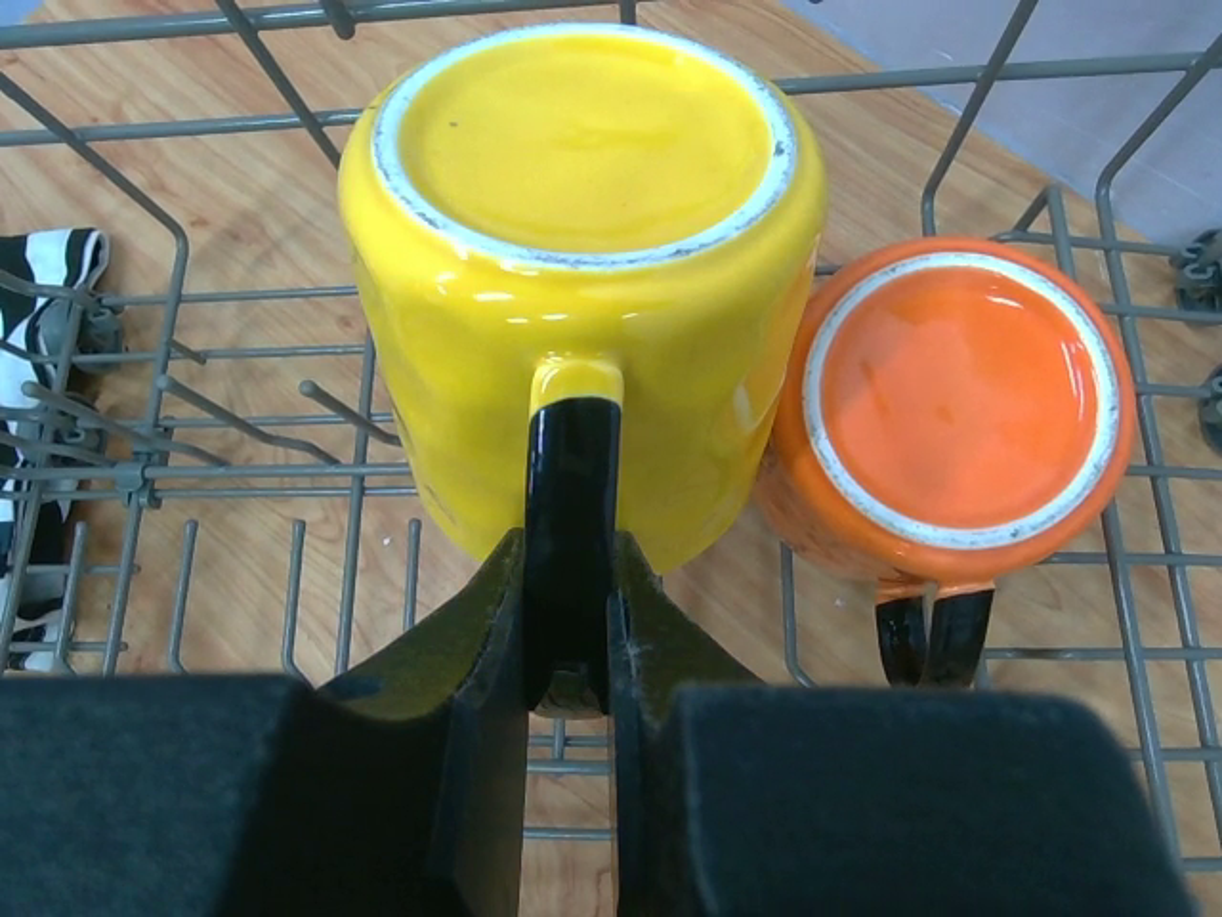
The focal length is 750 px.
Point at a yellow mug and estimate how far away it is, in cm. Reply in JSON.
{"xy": [583, 209], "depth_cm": 11.3}
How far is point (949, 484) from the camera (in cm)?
16.5
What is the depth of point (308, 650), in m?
0.294
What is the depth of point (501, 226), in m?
0.110
